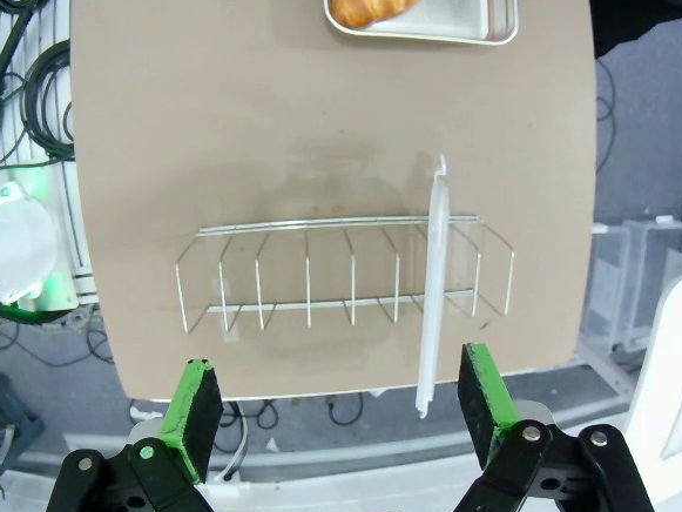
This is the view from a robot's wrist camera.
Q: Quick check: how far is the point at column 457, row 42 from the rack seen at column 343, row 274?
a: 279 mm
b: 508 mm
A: a
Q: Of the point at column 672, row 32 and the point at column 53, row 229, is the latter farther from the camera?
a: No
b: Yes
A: a
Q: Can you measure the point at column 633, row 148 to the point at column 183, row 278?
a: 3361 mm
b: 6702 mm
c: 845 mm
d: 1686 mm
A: d
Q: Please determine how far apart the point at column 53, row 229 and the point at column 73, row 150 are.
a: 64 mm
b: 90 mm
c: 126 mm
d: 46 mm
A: c
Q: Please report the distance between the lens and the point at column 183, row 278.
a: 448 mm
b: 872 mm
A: a
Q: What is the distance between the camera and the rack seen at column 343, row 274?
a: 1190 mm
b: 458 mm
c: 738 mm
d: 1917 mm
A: b
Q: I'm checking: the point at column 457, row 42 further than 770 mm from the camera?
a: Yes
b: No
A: b
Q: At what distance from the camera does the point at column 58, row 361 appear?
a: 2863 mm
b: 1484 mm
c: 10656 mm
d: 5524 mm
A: b
